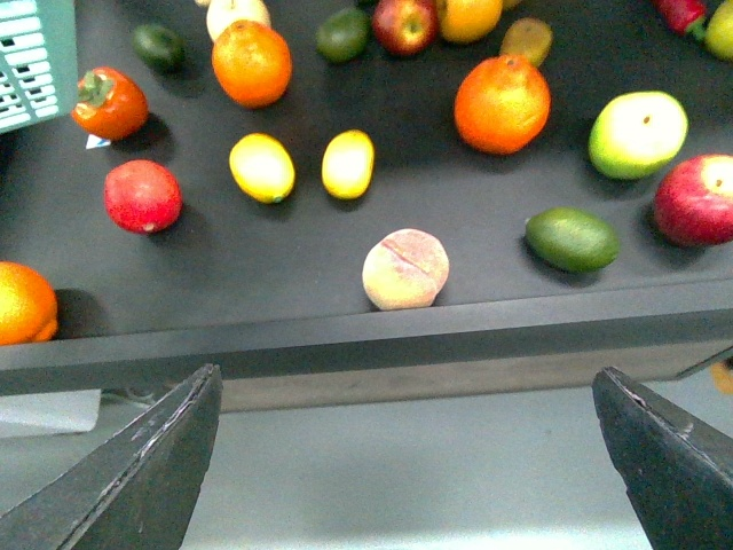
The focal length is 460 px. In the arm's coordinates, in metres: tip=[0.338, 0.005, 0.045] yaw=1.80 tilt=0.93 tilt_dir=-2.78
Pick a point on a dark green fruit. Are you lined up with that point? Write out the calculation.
Dark green fruit: at (572, 240)
Spot straight below the gripper: (435, 446)
Gap right in the picture ≈ 0.125 m
Gap up in the picture ≈ 0.169 m
Picture right, in the arm's axes = (cos(yaw), sin(yaw)) = (cos(1.80), sin(1.80)) = (-0.227, 0.974)
Picture up, in the arm's axes = (-sin(yaw), cos(yaw)) = (-0.974, -0.227)
Move = gap right · picture right + gap up · picture up = 0.125 · (-0.227, 0.974) + 0.169 · (-0.974, -0.227) = (-0.193, 0.083) m
Target = tip + move = (0.338, 0.005) + (-0.193, 0.083) = (0.145, 0.088) m
Distance to move = √((-0.193)² + 0.083²) = 0.210 m
Lined up (within 0.02 m)? 0.210 ≥ 0.02, so no
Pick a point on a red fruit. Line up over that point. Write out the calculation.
Red fruit: at (143, 195)
Spot straight below the gripper: (435, 446)
Gap right in the picture ≈ -0.279 m
Gap up in the picture ≈ 0.233 m
Picture right, in the arm's axes = (cos(yaw), sin(yaw)) = (cos(1.80), sin(1.80)) = (-0.227, 0.974)
Picture up, in the arm's axes = (-sin(yaw), cos(yaw)) = (-0.974, -0.227)
Move = gap right · picture right + gap up · picture up = -0.279 · (-0.227, 0.974) + 0.233 · (-0.974, -0.227) = (-0.164, -0.325) m
Target = tip + move = (0.338, 0.005) + (-0.164, -0.325) = (0.174, -0.320) m
Distance to move = √((-0.164)² + (-0.325)²) = 0.364 m
Already lined up (within 0.02 m)? 0.364 ≥ 0.02, so no
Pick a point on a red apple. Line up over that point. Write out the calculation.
Red apple: at (695, 201)
Spot straight below the gripper: (435, 446)
Gap right in the picture ≈ 0.226 m
Gap up in the picture ≈ 0.194 m
Picture right, in the arm's axes = (cos(yaw), sin(yaw)) = (cos(1.80), sin(1.80)) = (-0.227, 0.974)
Picture up, in the arm's axes = (-sin(yaw), cos(yaw)) = (-0.974, -0.227)
Move = gap right · picture right + gap up · picture up = 0.226 · (-0.227, 0.974) + 0.194 · (-0.974, -0.227) = (-0.240, 0.176) m
Target = tip + move = (0.338, 0.005) + (-0.240, 0.176) = (0.098, 0.181) m
Distance to move = √((-0.240)² + 0.176²) = 0.298 m
Already lined up (within 0.02 m)? 0.298 ≥ 0.02, so no
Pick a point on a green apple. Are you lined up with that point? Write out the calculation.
Green apple: at (638, 134)
Spot straight below the gripper: (435, 446)
Gap right in the picture ≈ 0.199 m
Gap up in the picture ≈ 0.272 m
Picture right, in the arm's axes = (cos(yaw), sin(yaw)) = (cos(1.80), sin(1.80)) = (-0.227, 0.974)
Picture up, in the arm's axes = (-sin(yaw), cos(yaw)) = (-0.974, -0.227)
Move = gap right · picture right + gap up · picture up = 0.199 · (-0.227, 0.974) + 0.272 · (-0.974, -0.227) = (-0.310, 0.132) m
Target = tip + move = (0.338, 0.005) + (-0.310, 0.132) = (0.028, 0.137) m
Distance to move = √((-0.310)² + 0.132²) = 0.337 m
Lined up (within 0.02 m)? 0.337 ≥ 0.02, so no
